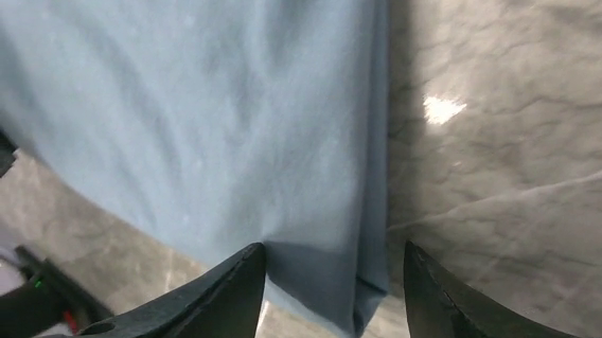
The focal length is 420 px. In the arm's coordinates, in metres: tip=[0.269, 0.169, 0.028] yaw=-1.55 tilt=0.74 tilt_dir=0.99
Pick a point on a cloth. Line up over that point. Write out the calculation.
Cloth: pixel (198, 87)
Spot straight below the gripper: (332, 252)
Gap right in the image ≈ -0.064 m
Gap up in the image ≈ 0.050 m
Image right, in the arm's axes = (cos(yaw), sin(yaw)) = (cos(-1.55), sin(-1.55)) = (0.021, -1.000)
Image up, in the arm's axes = (-sin(yaw), cos(yaw)) = (1.000, 0.021)
Move = gap right × image right + gap up × image up = -0.064 × (0.021, -1.000) + 0.050 × (1.000, 0.021) = (0.049, 0.065) m
Goal = tip + move = (0.269, 0.169) + (0.049, 0.065) = (0.318, 0.234) m
Distance to move = √(0.049² + 0.065²) = 0.081 m
Lined up before the move (within 0.02 m)? 0.081 ≥ 0.02, so no
